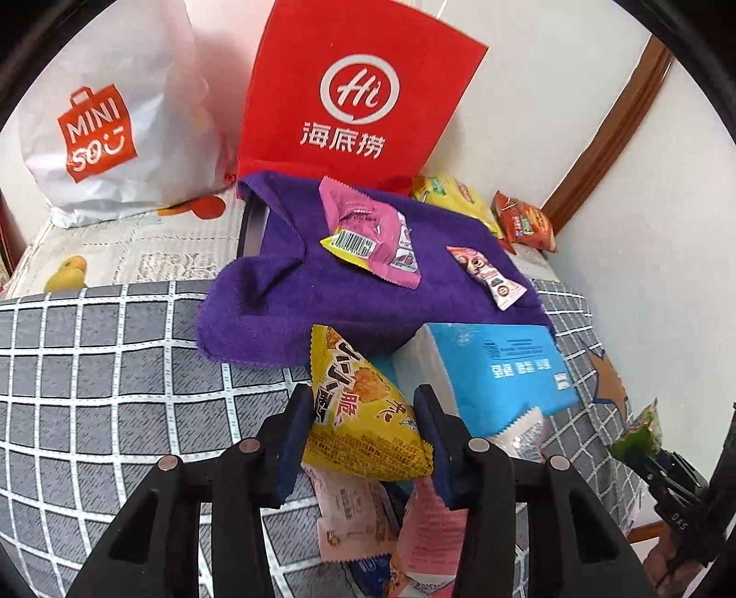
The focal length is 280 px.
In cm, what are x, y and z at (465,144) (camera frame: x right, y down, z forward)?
(18.6, -31.5, 41.2)

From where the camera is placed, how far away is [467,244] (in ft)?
1.25

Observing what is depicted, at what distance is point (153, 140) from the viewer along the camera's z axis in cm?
16.7

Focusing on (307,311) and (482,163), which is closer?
(307,311)

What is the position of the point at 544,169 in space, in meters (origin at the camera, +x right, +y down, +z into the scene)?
(0.415, -0.343, 0.476)

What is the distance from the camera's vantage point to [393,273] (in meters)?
0.26

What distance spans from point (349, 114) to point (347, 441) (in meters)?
0.30

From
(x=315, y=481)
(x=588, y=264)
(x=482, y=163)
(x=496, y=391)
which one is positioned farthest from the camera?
(x=588, y=264)

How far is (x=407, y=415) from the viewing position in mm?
100

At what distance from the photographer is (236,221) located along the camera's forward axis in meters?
0.27

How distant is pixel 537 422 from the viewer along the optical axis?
15.1 centimetres

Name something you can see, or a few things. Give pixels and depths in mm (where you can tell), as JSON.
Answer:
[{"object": "pink packet", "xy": [368, 230], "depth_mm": 242}, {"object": "purple towel", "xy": [285, 295], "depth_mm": 224}, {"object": "yellow triangular snack bag", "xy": [359, 405], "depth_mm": 101}, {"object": "red paper bag", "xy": [350, 101], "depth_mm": 233}, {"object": "white Miniso bag", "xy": [106, 124]}, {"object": "small pink-white packet", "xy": [488, 272], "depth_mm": 315}]

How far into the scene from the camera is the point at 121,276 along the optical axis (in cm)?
17.9

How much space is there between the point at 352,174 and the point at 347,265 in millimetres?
128

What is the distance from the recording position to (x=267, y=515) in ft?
0.43

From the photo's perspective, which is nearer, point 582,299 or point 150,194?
point 150,194

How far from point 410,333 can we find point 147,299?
20.2 cm

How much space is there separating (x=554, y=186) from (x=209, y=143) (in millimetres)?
717
